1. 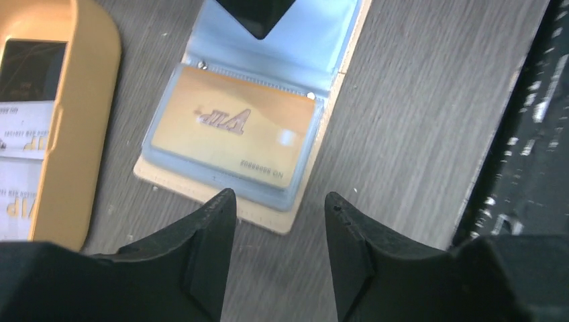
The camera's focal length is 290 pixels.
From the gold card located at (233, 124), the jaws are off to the right as seen in the photo.
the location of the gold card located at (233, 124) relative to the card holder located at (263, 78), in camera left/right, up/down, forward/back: 0.7in left, 1.1in down and 0.2in back
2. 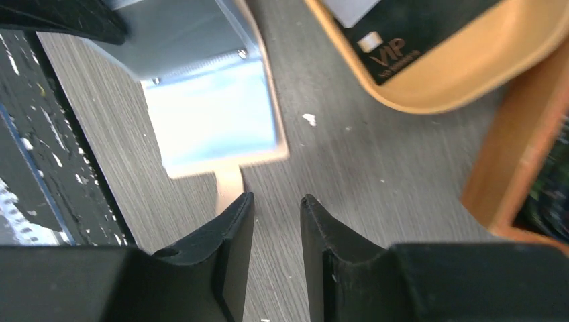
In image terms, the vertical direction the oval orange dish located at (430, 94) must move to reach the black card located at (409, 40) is up.
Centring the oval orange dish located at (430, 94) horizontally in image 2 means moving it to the left.
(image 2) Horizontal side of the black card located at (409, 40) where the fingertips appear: left
